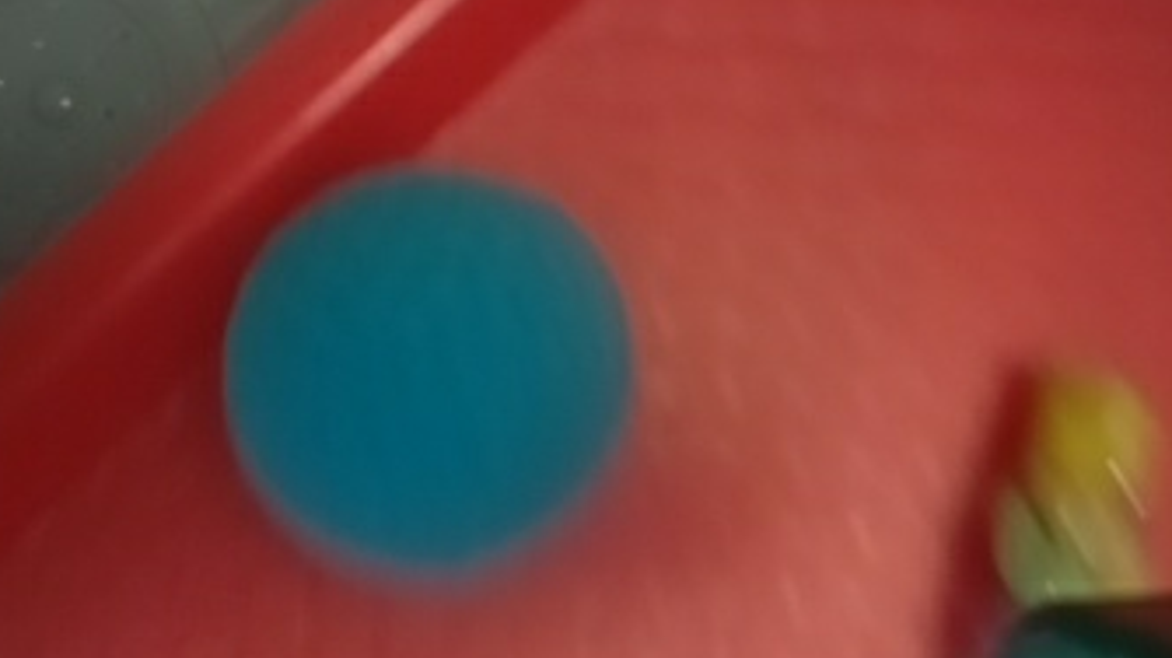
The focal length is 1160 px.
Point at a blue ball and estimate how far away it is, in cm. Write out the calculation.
Pixel: (428, 372)
Edges: (225, 374), (631, 374)
Apparent size = 631 - 225 = 406 px
True size ~ 3.8 cm
Depth = focal length * true size / apparent size = 1160 * 3.8 / 406 = 10.9 cm
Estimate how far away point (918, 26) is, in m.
0.141
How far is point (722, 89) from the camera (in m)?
0.139
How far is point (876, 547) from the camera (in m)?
0.138
